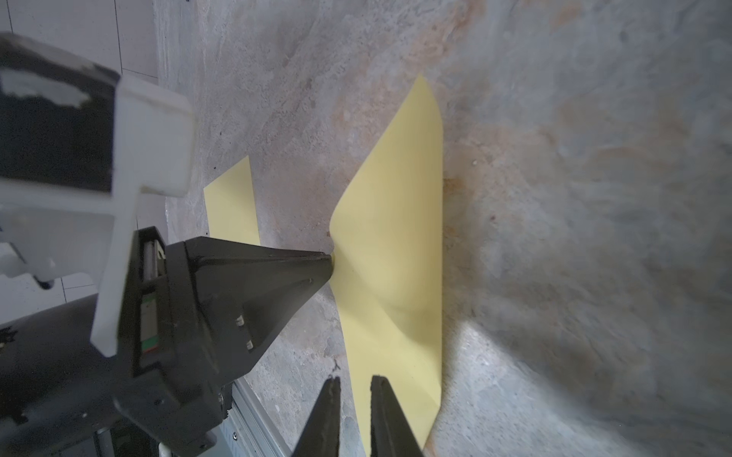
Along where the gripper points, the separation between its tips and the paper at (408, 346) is 3.9 centimetres.
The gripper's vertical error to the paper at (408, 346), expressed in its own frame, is 2.2 centimetres down.
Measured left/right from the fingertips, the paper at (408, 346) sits 2.8 centimetres to the right.
